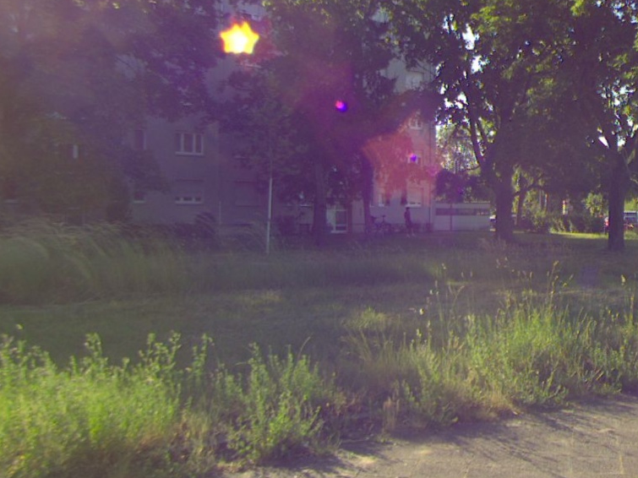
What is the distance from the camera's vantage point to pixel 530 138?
1058 inches

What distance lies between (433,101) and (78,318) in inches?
1090

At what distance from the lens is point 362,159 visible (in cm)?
4231

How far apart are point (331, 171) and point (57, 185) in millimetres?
18496

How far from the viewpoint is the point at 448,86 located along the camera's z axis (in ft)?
120

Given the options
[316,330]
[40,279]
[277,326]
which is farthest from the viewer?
[40,279]

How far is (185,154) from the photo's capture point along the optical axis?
48.9 m

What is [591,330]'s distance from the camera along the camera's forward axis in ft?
24.4

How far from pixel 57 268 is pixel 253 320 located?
4883mm

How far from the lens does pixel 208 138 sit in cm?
4971

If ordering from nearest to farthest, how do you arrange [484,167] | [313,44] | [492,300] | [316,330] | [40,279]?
[316,330] → [492,300] → [40,279] → [484,167] → [313,44]

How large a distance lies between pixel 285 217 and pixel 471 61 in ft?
48.8

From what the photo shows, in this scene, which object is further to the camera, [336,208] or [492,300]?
[336,208]

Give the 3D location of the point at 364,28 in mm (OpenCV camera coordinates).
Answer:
(2282, -9891, 41001)

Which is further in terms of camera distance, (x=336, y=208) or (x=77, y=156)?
(x=336, y=208)

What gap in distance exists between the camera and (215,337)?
8677mm

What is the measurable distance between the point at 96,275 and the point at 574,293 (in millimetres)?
7044

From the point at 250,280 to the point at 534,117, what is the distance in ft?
56.0

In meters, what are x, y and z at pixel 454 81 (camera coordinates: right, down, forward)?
(6.03, -6.81, 37.05)

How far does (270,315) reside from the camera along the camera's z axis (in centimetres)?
1011

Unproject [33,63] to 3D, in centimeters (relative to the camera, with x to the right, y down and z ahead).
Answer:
(-764, -467, 2490)

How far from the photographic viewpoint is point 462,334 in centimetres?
806

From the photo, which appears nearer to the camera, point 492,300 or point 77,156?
point 492,300
